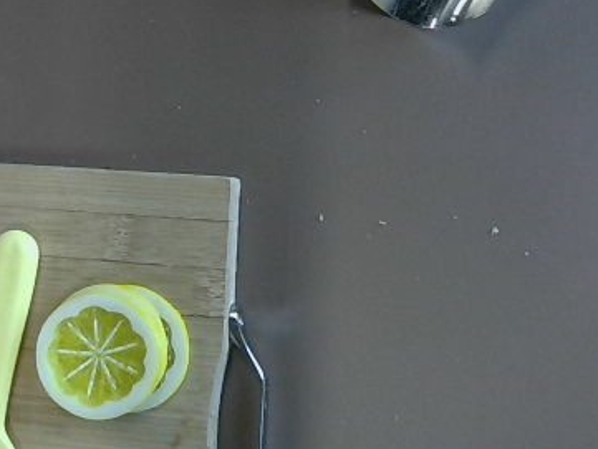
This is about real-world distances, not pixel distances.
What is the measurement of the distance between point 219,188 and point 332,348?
9.3 cm

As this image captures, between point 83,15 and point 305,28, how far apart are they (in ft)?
0.360

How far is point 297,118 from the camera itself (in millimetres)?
363

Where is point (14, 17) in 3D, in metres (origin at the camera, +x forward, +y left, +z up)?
(0.379, 0.141, 0.102)

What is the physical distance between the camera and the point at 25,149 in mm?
381

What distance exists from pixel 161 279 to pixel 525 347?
17.2 centimetres

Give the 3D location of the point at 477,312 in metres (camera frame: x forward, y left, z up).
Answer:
(0.357, -0.083, -0.041)

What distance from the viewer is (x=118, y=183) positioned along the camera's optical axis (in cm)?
36.1

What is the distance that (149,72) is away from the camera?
371 mm

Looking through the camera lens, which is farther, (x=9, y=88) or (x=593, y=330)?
(x=9, y=88)

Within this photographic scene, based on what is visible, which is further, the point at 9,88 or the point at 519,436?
the point at 9,88

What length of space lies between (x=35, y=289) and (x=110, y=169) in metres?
0.066

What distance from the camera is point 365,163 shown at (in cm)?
36.0

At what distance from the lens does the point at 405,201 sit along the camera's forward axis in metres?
0.359

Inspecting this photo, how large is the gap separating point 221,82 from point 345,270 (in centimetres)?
10.8

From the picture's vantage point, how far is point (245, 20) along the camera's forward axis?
36.4 centimetres

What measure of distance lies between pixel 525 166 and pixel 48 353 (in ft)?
0.770

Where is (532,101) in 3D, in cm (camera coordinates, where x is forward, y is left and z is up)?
(34.9, -10.7, 5.6)

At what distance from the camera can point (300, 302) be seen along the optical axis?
1.204ft

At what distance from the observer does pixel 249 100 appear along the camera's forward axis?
0.366 metres
